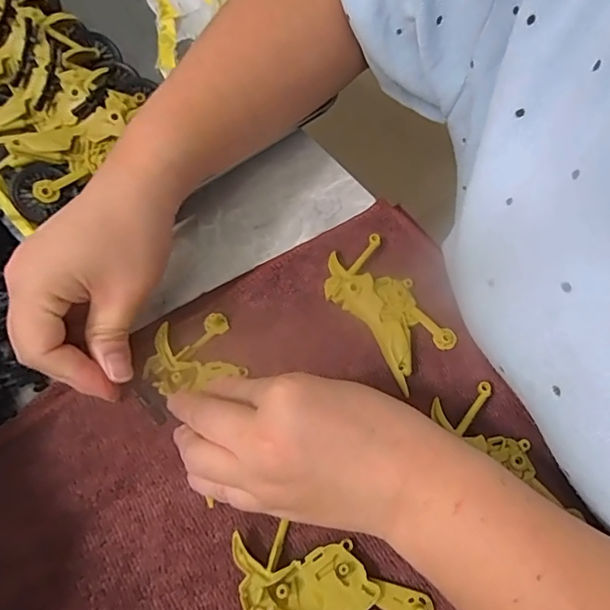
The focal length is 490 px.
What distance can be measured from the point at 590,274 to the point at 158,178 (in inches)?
8.72

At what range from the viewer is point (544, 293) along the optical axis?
0.217 m

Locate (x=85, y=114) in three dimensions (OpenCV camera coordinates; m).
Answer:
(-0.146, -0.131, 0.370)

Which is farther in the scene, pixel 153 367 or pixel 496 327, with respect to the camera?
pixel 153 367

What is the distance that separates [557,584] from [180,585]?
0.178 metres

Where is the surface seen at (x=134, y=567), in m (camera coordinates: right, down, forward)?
(-0.081, 0.131, 0.261)

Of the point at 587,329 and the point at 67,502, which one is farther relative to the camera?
the point at 67,502

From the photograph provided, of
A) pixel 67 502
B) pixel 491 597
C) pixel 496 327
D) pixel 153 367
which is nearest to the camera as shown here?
pixel 491 597

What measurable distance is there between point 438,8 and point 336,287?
0.175 m

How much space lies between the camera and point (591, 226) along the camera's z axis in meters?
0.194

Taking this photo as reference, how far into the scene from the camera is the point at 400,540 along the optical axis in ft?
0.695

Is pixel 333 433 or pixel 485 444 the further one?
pixel 485 444

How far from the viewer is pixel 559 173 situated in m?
0.207

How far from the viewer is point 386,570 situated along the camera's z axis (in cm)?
24.6

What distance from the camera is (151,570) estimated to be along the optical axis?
260 mm

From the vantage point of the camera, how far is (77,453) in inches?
11.28

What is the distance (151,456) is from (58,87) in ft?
0.888

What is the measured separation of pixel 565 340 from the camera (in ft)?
0.686

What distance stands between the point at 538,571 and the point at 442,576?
1.61 inches

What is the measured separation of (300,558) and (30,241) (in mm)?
204

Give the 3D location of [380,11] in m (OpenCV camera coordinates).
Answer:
(0.049, -0.181, 0.299)

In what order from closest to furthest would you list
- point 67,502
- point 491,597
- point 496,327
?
1. point 491,597
2. point 496,327
3. point 67,502

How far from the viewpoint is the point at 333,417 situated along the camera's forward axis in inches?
8.53
